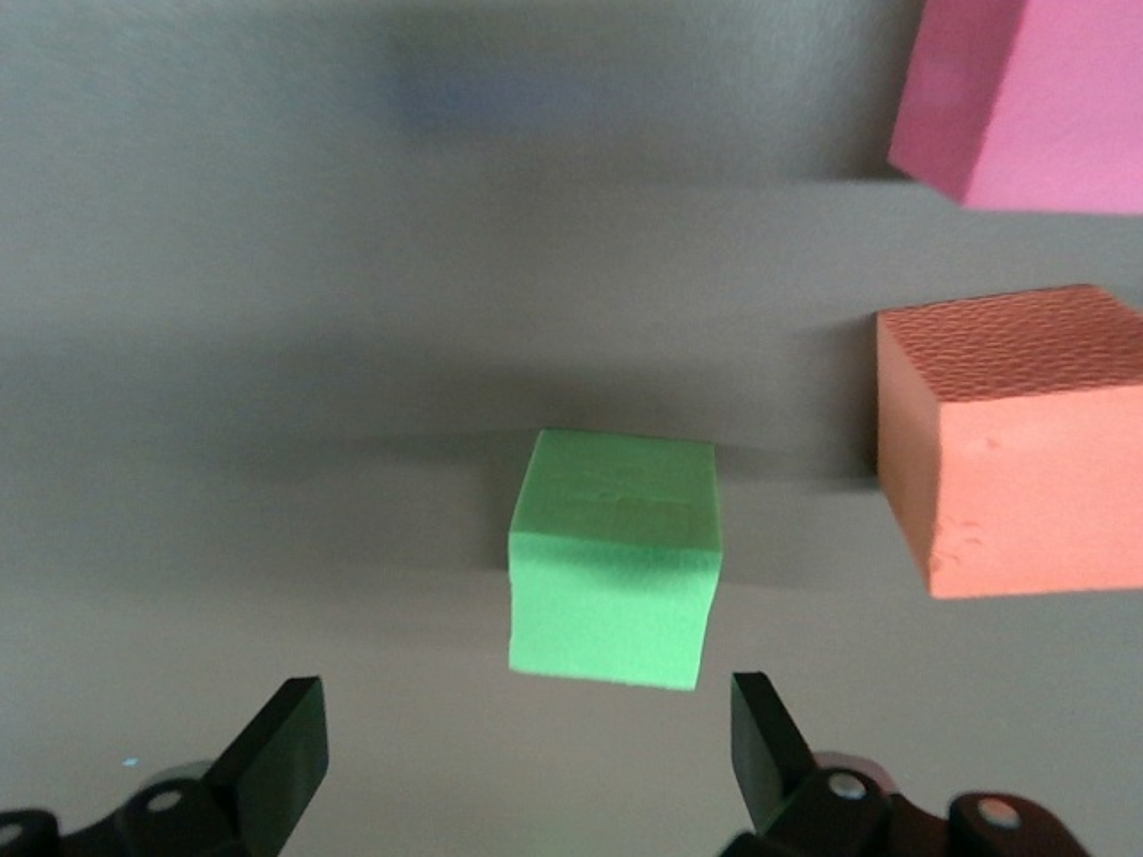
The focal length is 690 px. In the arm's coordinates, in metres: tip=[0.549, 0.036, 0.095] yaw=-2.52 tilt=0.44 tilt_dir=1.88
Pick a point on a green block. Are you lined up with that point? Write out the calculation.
Green block: at (617, 534)
Where the gripper would land: (556, 568)
Offset right in the image ≈ 0.016 m
Offset up in the image ≈ 0.011 m
Image right, in the arm's axes = (cos(yaw), sin(yaw)) = (cos(-2.52), sin(-2.52)) = (-0.813, -0.582)
Image up, in the arm's axes = (-sin(yaw), cos(yaw)) = (0.582, -0.813)
Move = offset right × image right + offset up × image up = 0.016 × (-0.813, -0.582) + 0.011 × (0.582, -0.813) = (-0.007, -0.018) m
Goal = tip + move = (0.549, 0.036) + (-0.007, -0.018) = (0.542, 0.018) m
Distance to move = √((-0.007)² + (-0.018)²) = 0.019 m
Lined up (within 0.02 m)? 0.019 < 0.02, so yes
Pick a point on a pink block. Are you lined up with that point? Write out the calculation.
Pink block: at (1022, 102)
Where the gripper would land: (556, 568)
Offset right in the image ≈ 0.089 m
Offset up in the image ≈ 0.123 m
Image right, in the arm's axes = (cos(yaw), sin(yaw)) = (cos(-2.52), sin(-2.52)) = (-0.813, -0.582)
Image up, in the arm's axes = (-sin(yaw), cos(yaw)) = (0.582, -0.813)
Move = offset right × image right + offset up × image up = 0.089 × (-0.813, -0.582) + 0.123 × (0.582, -0.813) = (-0.001, -0.152) m
Goal = tip + move = (0.549, 0.036) + (-0.001, -0.152) = (0.548, -0.116) m
Distance to move = √((-0.001)² + (-0.152)²) = 0.152 m
Lined up (within 0.02 m)? 0.152 ≥ 0.02, so no
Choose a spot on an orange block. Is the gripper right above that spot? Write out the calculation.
Orange block: at (1009, 393)
Where the gripper would land: (556, 568)
Offset right in the image ≈ 0.107 m
Offset up in the image ≈ 0.061 m
Image right, in the arm's axes = (cos(yaw), sin(yaw)) = (cos(-2.52), sin(-2.52)) = (-0.813, -0.582)
Image up, in the arm's axes = (-sin(yaw), cos(yaw)) = (0.582, -0.813)
Move = offset right × image right + offset up × image up = 0.107 × (-0.813, -0.582) + 0.061 × (0.582, -0.813) = (-0.051, -0.112) m
Goal = tip + move = (0.549, 0.036) + (-0.051, -0.112) = (0.498, -0.076) m
Distance to move = √((-0.051)² + (-0.112)²) = 0.123 m
Lined up (within 0.02 m)? 0.123 ≥ 0.02, so no
